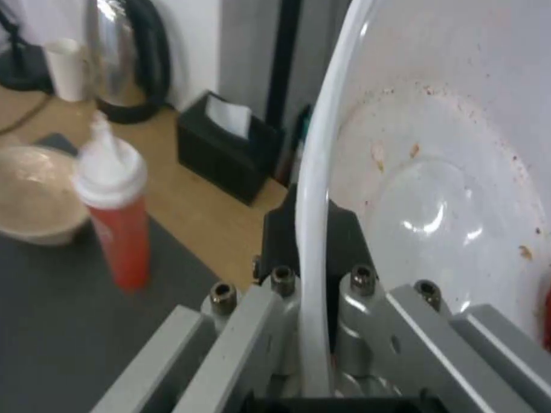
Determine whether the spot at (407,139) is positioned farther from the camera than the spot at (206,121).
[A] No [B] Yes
[A] No
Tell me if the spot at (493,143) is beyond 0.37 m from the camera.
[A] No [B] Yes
[A] No
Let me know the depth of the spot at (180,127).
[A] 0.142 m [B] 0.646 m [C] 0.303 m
[B] 0.646 m
